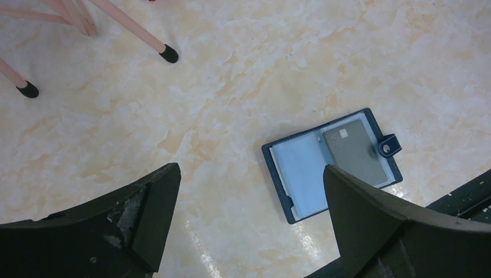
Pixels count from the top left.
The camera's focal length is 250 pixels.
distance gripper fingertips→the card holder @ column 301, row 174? 6.8 inches.
